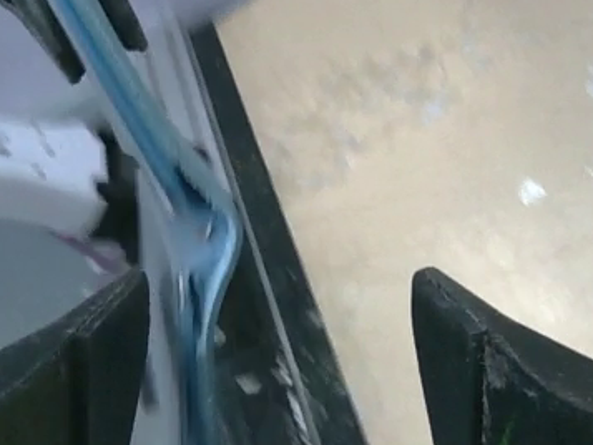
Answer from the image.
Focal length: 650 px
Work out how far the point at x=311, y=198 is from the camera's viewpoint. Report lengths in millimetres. 550
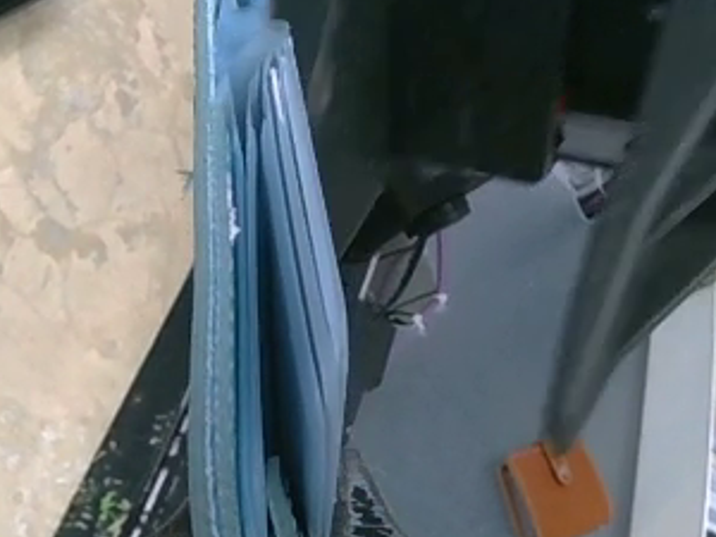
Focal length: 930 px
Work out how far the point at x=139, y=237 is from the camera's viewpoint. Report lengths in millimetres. 604
